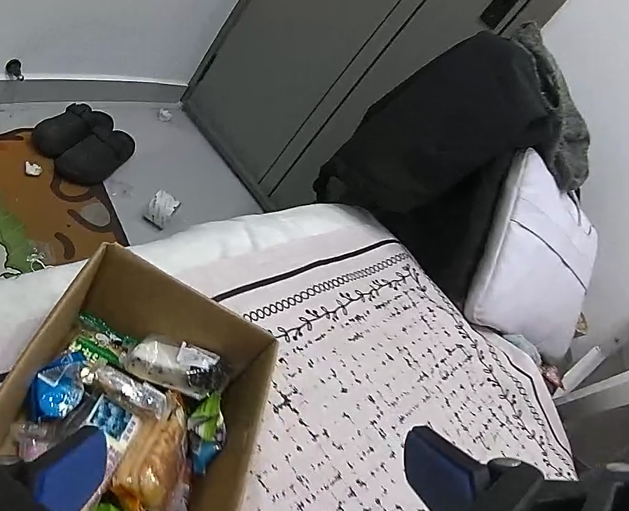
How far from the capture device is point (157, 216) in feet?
3.93

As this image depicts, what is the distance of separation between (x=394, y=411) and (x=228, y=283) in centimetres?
22.4

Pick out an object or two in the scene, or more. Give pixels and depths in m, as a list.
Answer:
- bed (368, 346): 0.589 m

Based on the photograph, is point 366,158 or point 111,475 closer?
point 111,475

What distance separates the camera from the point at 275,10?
143.5 cm

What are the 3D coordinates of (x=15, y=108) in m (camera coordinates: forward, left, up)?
(1.174, 0.772, 0.409)

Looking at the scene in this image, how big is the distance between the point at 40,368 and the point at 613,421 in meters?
1.16

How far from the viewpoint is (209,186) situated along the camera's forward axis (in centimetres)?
146.3

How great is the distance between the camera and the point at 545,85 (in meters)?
0.75

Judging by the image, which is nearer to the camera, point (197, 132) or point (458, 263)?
point (458, 263)

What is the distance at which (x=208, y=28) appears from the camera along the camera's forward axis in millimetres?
1496

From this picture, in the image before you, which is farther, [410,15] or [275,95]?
[275,95]

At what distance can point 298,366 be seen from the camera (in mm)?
508

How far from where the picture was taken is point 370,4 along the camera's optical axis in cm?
126.7

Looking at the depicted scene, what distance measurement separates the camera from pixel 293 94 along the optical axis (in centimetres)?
144.5

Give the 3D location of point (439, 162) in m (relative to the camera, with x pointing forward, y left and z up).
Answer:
(0.716, -0.177, 0.133)

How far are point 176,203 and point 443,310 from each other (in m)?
0.74

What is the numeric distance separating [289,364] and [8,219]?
76.8cm
